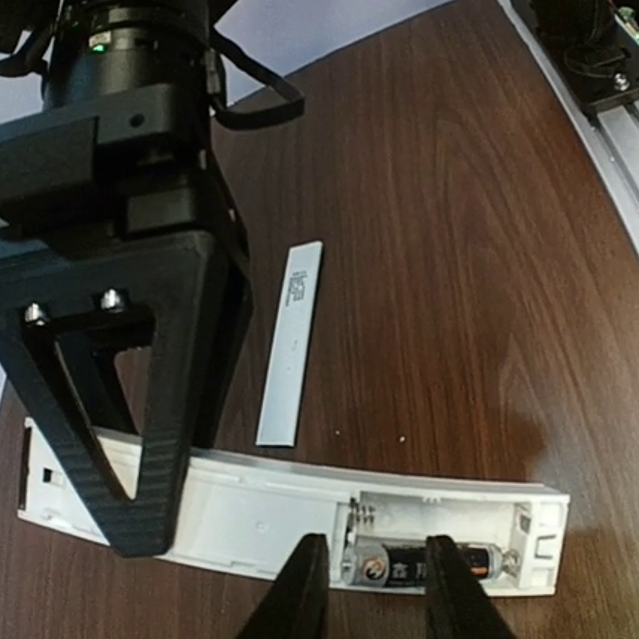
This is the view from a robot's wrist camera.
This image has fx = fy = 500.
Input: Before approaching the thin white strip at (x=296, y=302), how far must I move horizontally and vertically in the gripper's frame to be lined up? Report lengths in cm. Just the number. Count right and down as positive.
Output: (-5.7, 6.2)
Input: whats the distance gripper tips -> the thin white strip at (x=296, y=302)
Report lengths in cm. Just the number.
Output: 27.0
